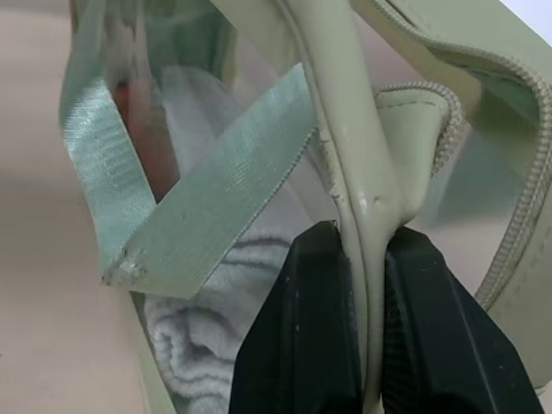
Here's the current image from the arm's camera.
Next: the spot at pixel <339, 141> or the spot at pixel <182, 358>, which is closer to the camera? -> the spot at pixel <339, 141>
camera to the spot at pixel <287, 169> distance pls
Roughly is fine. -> 10 centimetres
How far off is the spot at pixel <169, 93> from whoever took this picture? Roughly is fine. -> 21 centimetres
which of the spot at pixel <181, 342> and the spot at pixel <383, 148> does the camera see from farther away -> the spot at pixel <181, 342>
